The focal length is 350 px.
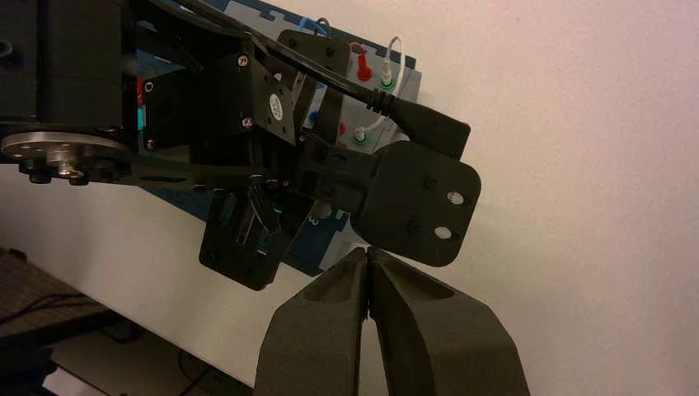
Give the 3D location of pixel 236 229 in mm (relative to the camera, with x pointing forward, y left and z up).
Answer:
(203, 62, -17)

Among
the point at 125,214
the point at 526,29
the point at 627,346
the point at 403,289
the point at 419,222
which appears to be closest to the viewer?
the point at 403,289

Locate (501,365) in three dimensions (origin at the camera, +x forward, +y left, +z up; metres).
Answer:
(0.069, -0.031, -0.033)

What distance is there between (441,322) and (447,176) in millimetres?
84

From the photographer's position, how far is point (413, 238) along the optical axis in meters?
0.148

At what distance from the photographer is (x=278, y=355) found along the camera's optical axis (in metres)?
0.070

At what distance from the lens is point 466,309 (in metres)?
0.081

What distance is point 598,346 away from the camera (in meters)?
0.350

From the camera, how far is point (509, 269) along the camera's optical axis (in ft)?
1.211

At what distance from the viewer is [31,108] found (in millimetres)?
87

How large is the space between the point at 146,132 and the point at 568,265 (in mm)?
395

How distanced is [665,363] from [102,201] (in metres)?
0.650

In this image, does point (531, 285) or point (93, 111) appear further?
point (531, 285)

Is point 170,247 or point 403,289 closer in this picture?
point 403,289

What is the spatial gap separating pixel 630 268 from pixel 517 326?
0.420 ft

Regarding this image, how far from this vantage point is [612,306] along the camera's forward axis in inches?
13.85

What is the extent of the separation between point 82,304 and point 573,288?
84.1 cm

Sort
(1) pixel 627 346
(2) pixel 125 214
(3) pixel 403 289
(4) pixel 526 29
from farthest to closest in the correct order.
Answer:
(2) pixel 125 214 > (4) pixel 526 29 > (1) pixel 627 346 > (3) pixel 403 289

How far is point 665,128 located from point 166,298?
0.585m

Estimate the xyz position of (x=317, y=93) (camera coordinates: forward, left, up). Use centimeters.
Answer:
(20.6, 1.5, 6.2)

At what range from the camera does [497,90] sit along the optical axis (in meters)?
0.392

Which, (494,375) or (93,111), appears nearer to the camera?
(494,375)

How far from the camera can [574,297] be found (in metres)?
0.357
